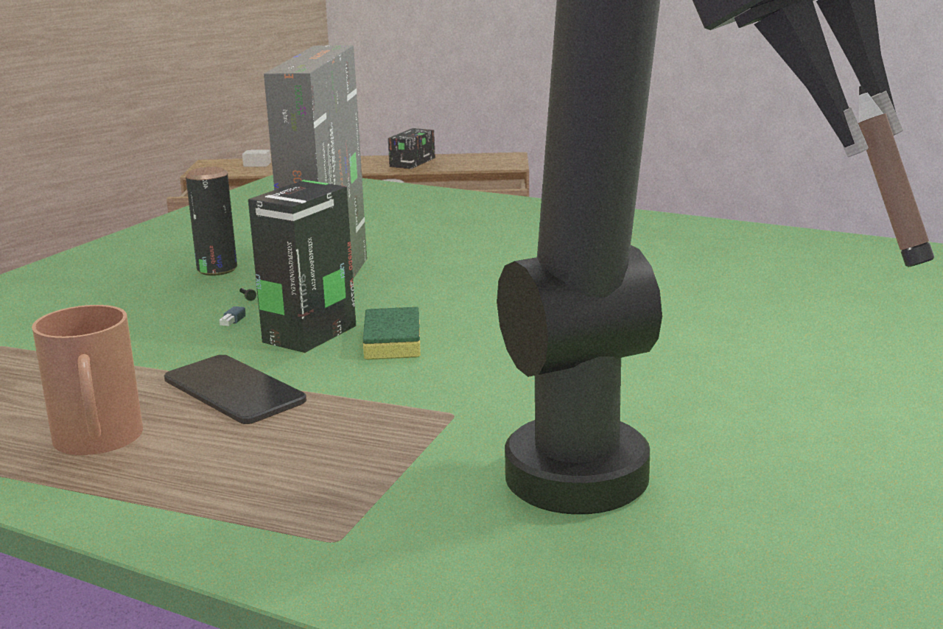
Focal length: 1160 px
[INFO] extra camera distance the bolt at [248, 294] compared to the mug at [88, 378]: 42 centimetres
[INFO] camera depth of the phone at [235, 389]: 115 centimetres
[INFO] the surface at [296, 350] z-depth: 127 centimetres
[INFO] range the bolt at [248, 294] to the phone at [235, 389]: 28 centimetres
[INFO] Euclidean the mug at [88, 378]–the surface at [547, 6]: 314 centimetres
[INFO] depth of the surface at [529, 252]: 157 centimetres
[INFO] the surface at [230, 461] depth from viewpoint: 103 centimetres
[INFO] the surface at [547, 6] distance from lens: 389 centimetres
